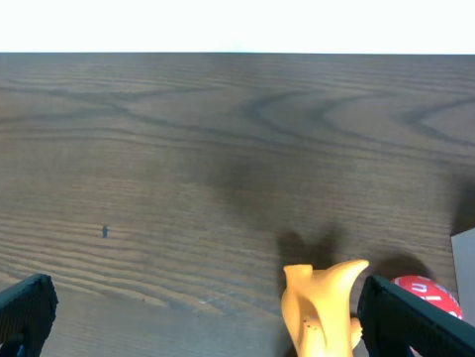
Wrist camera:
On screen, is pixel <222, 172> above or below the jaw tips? In the shot, pixel <222, 172> is above the jaw tips.
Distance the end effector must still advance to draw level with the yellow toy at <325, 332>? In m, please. Roughly 0.106m.
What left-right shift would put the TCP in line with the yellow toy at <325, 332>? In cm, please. For the yellow toy at <325, 332>: 10.0cm to the right.
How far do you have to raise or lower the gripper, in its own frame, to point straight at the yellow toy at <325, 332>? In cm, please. In the end effector's frame, the vertical correction needed to align with the yellow toy at <325, 332> is 15.1cm down.
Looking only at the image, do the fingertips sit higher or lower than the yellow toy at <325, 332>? In the image, the fingertips appear higher than the yellow toy at <325, 332>.
